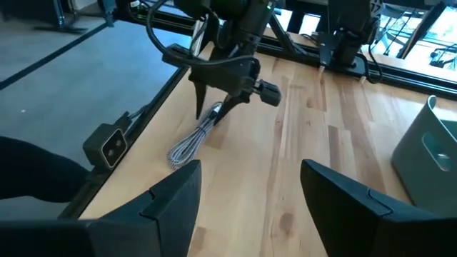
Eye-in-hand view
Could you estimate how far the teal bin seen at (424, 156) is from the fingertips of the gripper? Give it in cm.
34.4
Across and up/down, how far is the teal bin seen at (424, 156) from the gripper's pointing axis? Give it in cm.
26.4 to the right / 9.8 down
